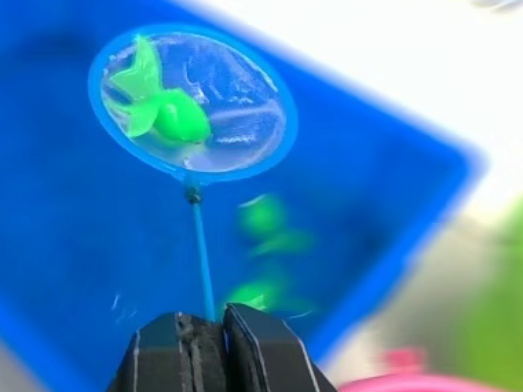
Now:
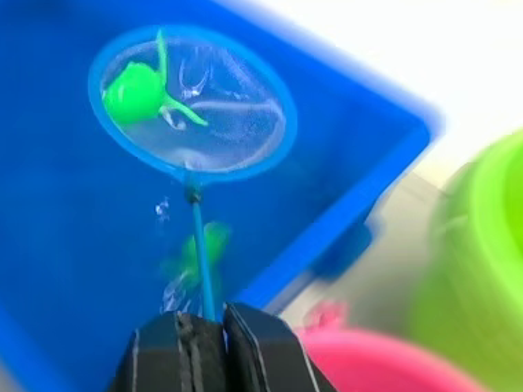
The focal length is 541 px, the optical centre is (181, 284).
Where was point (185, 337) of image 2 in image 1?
on the gripper
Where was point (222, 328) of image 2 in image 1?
on the gripper
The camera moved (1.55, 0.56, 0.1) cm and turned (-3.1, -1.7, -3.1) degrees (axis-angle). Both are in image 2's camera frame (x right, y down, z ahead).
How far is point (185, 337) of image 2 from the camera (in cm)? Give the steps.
Match in image 1: it moves with the camera, so can't triangulate
Estimated depth ≈ 7.6 cm
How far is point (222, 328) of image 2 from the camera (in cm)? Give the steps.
Match in image 1: it moves with the camera, so can't triangulate
Estimated depth ≈ 8.4 cm
